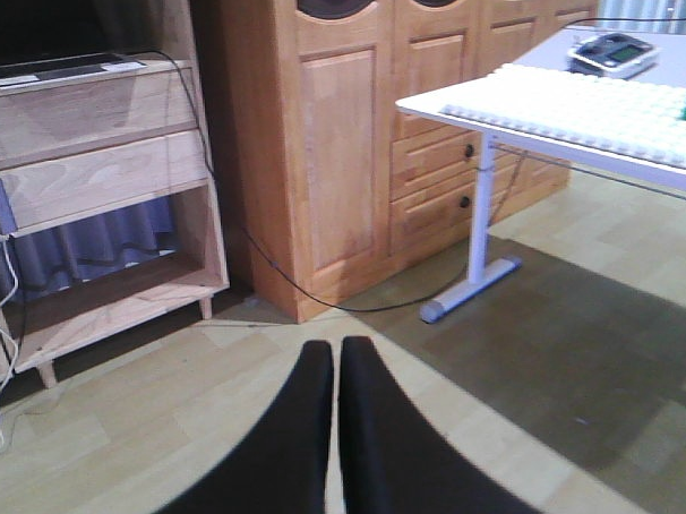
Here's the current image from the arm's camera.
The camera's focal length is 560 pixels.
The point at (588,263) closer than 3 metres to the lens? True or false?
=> true
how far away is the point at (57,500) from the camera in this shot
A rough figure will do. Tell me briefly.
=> 1.2 metres, roughly.
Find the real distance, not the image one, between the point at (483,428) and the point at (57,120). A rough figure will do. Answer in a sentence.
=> I'd say 1.2 metres.
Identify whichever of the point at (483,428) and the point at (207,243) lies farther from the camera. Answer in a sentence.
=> That's the point at (207,243).
